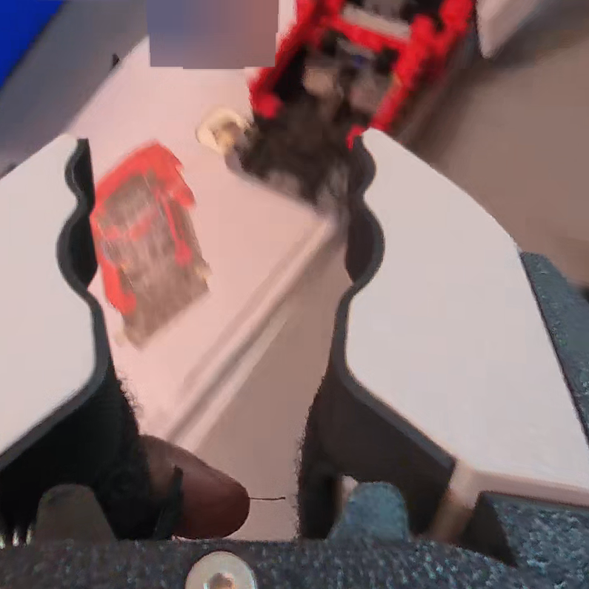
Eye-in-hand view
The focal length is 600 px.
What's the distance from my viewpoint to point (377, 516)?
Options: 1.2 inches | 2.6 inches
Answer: 2.6 inches
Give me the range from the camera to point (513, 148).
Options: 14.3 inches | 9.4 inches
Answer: 9.4 inches
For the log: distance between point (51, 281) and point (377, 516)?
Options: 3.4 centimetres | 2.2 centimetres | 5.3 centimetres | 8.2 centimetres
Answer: 5.3 centimetres
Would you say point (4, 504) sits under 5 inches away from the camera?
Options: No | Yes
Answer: Yes
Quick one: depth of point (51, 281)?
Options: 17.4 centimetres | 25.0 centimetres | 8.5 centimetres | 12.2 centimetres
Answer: 8.5 centimetres
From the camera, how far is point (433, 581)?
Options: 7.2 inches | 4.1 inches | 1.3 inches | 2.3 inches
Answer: 2.3 inches
